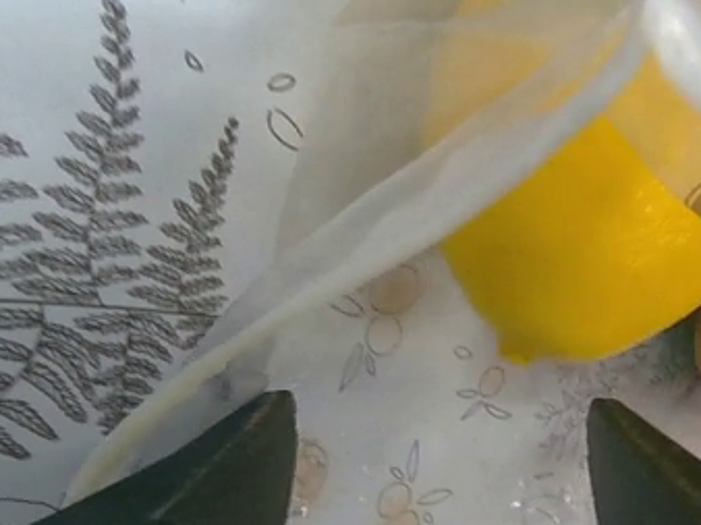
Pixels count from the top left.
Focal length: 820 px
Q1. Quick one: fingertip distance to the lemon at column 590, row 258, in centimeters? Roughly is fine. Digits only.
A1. 4

